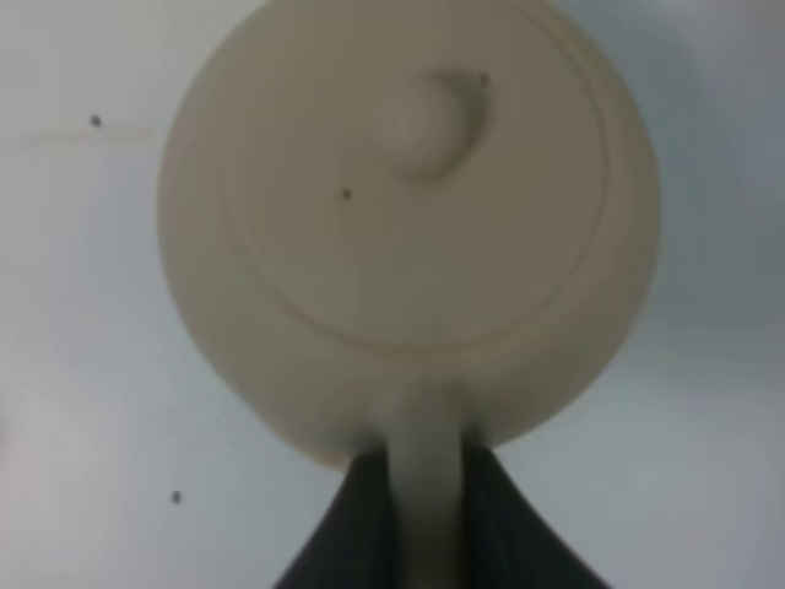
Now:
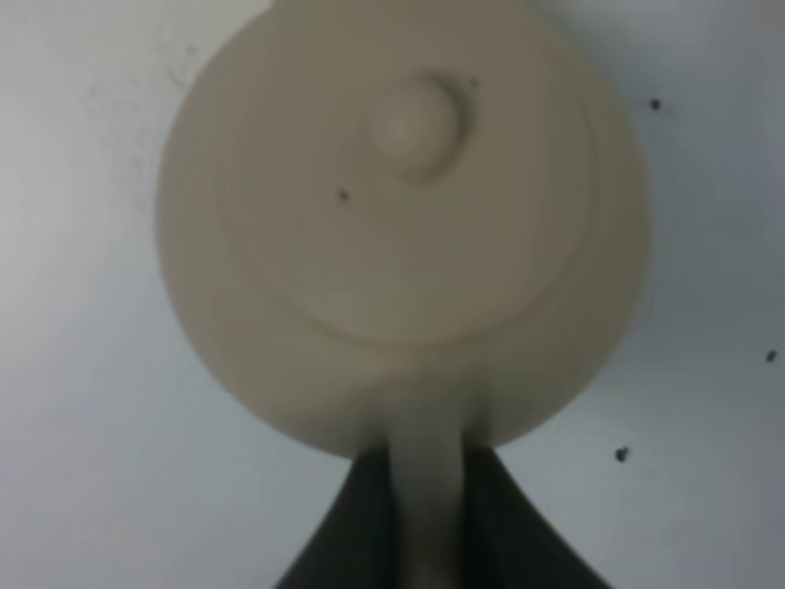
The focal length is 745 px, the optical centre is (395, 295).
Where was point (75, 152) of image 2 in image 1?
out of view
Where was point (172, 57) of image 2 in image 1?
out of view
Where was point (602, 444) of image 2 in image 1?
out of view
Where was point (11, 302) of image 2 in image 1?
out of view
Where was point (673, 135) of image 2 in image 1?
out of view
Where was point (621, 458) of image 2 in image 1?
out of view
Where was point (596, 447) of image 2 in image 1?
out of view
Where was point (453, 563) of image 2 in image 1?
on the gripper
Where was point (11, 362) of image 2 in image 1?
out of view
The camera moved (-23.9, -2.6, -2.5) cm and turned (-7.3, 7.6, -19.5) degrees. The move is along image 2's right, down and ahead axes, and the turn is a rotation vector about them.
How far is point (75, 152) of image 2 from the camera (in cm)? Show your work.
Same point in image 1: out of view, so can't triangulate
Depth by eye ~ 21.9 cm
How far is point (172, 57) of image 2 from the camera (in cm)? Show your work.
Same point in image 1: out of view, so can't triangulate
Depth by eye ~ 21.6 cm
